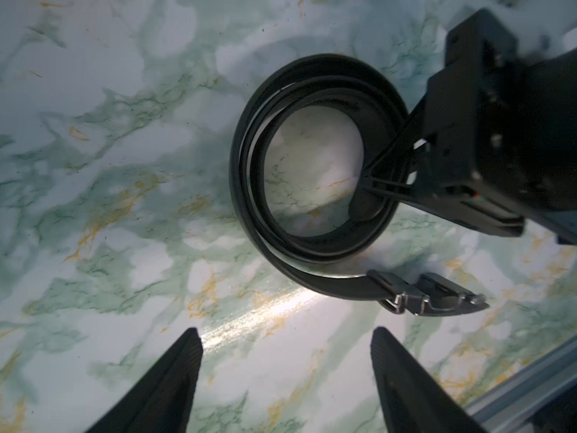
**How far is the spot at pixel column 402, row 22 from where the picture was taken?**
0.198 m

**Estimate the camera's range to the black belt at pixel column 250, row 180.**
0.161 m

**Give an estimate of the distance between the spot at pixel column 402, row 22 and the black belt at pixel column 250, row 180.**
0.180 m

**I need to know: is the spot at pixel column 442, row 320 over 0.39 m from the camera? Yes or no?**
no

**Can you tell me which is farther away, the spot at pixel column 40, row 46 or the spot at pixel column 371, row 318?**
the spot at pixel column 371, row 318

